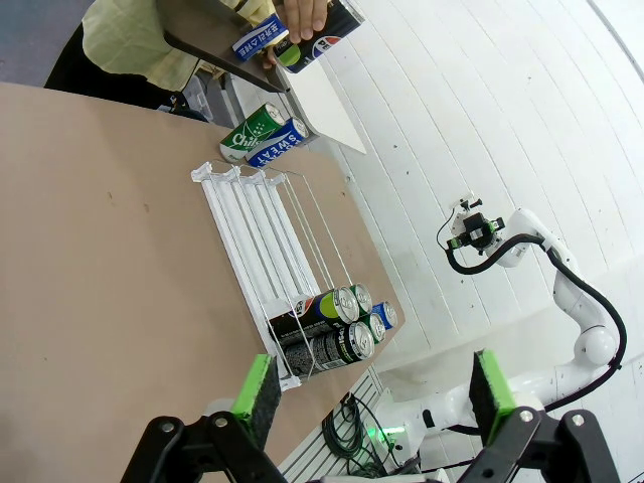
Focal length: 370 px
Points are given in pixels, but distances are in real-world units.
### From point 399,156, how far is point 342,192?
0.99 m

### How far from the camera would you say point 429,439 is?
2.07 m

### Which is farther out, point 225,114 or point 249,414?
point 225,114

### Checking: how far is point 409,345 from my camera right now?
2.03 m

